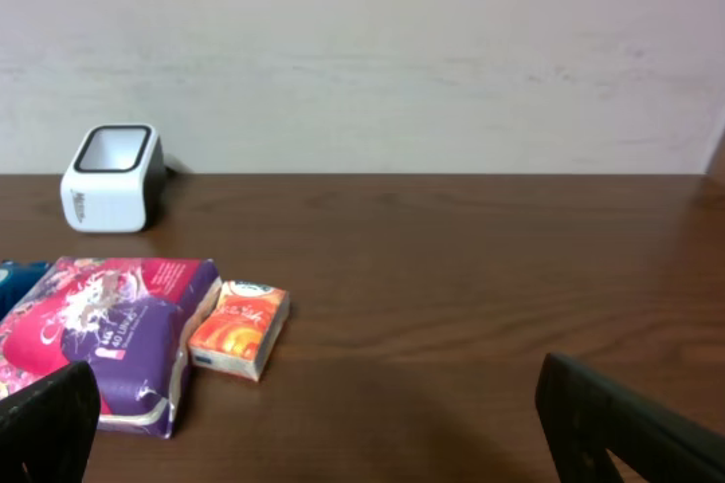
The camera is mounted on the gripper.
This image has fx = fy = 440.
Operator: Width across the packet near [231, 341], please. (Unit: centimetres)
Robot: 4.8 cm.
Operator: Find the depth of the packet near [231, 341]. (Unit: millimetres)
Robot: 289 mm.
